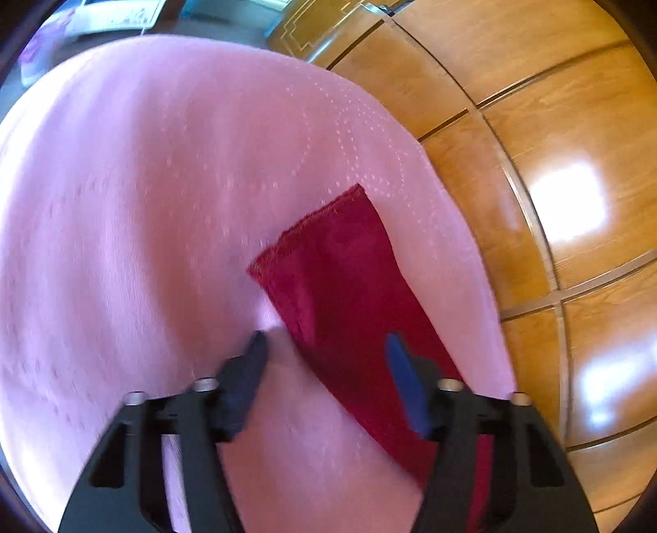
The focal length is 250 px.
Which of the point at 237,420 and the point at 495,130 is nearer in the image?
the point at 237,420

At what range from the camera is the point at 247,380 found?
0.258ft

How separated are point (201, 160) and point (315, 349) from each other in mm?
127

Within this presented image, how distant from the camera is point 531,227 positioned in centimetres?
35.7

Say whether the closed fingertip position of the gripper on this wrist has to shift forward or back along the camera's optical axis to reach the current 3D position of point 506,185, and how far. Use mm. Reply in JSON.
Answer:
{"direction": "forward", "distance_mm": 246}

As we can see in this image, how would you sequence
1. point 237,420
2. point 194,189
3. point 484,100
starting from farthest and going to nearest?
point 484,100, point 194,189, point 237,420

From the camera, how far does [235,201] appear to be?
134mm

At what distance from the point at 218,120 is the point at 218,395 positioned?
16.3 cm

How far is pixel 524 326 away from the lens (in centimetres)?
38.6

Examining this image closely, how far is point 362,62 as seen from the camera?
51.9cm

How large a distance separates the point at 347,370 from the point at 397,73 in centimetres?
65.4

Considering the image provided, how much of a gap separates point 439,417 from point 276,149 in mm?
180

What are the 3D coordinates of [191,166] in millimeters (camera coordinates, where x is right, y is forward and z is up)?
(-80, 121, 60)

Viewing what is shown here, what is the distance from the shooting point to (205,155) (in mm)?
128

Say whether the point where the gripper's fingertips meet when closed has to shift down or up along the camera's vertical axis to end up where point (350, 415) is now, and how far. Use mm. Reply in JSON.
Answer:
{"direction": "down", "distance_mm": 51}

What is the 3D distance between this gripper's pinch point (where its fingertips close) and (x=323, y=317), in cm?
1.3

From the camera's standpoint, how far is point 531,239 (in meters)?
0.361

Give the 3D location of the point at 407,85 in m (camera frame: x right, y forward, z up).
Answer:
(0.185, 0.460, 0.437)

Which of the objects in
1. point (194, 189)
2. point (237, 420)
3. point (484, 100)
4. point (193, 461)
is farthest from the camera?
point (484, 100)

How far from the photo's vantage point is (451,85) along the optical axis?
39.6cm

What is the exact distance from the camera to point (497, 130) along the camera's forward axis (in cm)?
36.2

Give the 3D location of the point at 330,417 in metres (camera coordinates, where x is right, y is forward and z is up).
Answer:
(0.001, 0.127, -0.083)

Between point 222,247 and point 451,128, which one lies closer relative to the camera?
point 222,247

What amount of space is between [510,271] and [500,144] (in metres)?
0.250

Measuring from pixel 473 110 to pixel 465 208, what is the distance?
215 mm

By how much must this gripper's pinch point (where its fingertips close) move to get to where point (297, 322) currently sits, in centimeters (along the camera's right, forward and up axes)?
(-1.7, 0.3, 0.7)
